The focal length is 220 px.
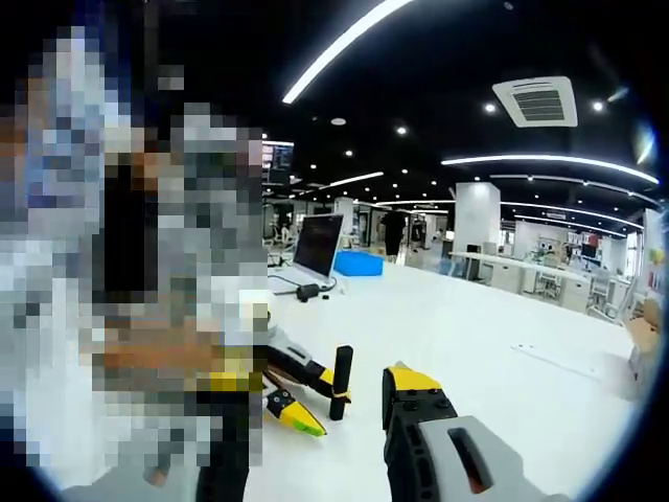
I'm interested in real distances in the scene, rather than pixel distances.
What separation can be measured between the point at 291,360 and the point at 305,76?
8.551 ft

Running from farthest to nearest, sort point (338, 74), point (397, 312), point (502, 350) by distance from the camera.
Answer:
point (338, 74)
point (397, 312)
point (502, 350)

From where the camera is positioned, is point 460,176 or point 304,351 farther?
point 460,176

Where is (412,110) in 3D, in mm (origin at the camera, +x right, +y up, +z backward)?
(1269, 2197, -2454)

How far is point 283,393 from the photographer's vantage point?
0.200 metres

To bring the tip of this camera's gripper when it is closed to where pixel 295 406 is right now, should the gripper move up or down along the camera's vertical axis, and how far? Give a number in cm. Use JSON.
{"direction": "down", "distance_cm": 9.0}

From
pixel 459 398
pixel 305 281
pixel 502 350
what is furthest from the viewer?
pixel 305 281

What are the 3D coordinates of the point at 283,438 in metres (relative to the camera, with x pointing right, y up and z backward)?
(-0.044, -0.189, -0.178)

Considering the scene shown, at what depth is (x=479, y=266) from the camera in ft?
13.820

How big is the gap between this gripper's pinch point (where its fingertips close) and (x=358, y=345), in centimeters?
29.2

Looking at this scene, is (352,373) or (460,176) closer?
(352,373)

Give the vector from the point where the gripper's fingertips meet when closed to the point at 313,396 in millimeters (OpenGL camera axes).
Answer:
(-27, -122, -125)

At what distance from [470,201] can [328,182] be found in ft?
12.242

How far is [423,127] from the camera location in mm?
2821

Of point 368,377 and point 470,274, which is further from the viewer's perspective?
point 470,274

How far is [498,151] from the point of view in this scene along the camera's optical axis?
276.9 centimetres

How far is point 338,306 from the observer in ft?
1.963

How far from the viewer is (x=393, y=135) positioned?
3288mm

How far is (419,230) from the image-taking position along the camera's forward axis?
5.356 metres

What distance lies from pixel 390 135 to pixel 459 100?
153.2 centimetres

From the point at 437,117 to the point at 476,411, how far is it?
3.604 metres

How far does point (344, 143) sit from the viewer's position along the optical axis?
3.818m

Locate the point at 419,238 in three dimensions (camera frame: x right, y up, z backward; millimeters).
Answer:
(2472, 604, -5355)

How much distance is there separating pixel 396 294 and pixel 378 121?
3275mm

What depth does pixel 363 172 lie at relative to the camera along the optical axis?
16.549 ft

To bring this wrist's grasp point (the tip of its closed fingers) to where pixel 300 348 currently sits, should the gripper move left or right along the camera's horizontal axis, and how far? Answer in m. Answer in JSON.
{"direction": "left", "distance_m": 0.041}

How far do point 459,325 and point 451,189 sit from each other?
20.094 feet
